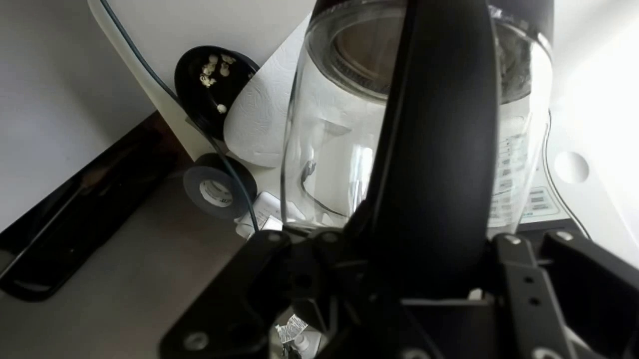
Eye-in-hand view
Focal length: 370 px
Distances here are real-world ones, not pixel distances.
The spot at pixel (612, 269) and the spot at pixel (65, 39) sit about 136 cm from each other.
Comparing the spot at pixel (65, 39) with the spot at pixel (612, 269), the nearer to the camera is the spot at pixel (612, 269).
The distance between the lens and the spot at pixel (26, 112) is 101 cm.
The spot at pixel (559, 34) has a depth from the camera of 47 cm.
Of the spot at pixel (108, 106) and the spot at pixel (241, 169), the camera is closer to the spot at pixel (241, 169).
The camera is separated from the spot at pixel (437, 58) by 12 cm.
